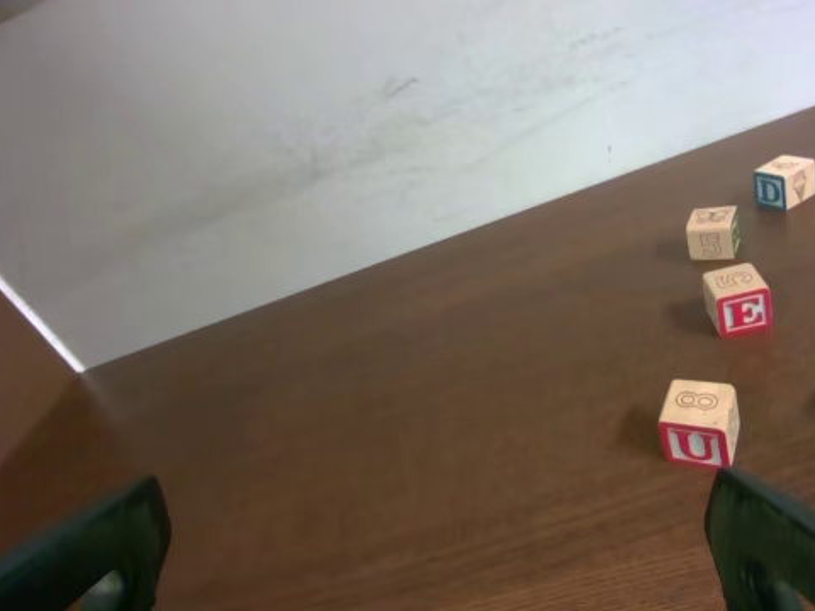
Question: Do I correct left or right to get aligned with the bird block located at (x=736, y=289)?
Answer: Right

Question: Is the gap between the fingertips and the dog block located at (x=785, y=179) smaller than 60 cm?
Answer: Yes

Question: Identify whether the dog cube located at (x=698, y=418) is left or right of the gripper in the image.
Answer: Right

Question: I need the approach-axis distance from the fingertips to the dog cube located at (x=698, y=418). Use centimetres. Roughly is fine.
Answer: 14 cm

Question: Is the gripper going to be short of the bird block located at (x=736, y=289) even after moving 50 cm in the direction it points?
Answer: No

